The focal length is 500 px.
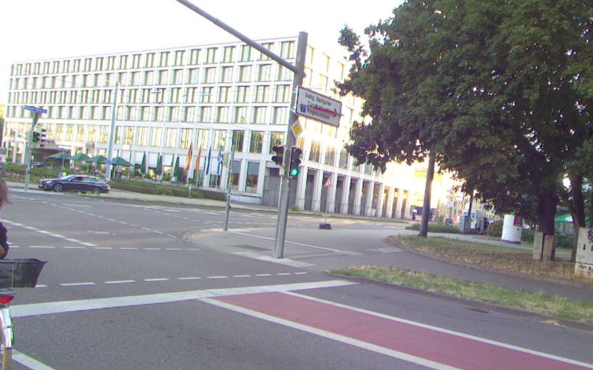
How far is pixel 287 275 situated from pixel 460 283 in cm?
452

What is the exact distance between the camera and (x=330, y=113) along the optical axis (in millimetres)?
15272

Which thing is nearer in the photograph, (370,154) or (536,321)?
(536,321)

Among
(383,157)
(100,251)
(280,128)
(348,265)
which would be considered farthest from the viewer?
(280,128)

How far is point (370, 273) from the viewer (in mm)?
13086

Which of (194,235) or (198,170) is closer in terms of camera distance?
(194,235)

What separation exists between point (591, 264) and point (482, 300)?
6798 mm

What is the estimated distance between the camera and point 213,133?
79589 millimetres

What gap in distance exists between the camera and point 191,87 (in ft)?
274

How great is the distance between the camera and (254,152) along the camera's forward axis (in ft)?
242

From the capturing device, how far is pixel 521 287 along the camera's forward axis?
42.3 ft

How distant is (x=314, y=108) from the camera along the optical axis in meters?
14.8

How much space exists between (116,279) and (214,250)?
6681 millimetres

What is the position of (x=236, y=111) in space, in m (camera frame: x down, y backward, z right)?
(-10.46, -77.33, -8.55)

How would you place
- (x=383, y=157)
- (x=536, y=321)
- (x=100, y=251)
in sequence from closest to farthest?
(x=536, y=321) → (x=100, y=251) → (x=383, y=157)

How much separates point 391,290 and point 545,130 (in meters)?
6.82

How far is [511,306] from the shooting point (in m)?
9.69

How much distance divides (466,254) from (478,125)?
715cm

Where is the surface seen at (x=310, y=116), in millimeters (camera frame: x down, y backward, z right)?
(-1895, -14776, 432)

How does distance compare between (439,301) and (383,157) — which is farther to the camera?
(383,157)

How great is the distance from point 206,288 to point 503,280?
9.27 metres

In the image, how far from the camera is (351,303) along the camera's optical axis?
8.99 m

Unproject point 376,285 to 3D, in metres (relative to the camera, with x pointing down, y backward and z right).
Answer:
(2.28, -11.54, 1.88)
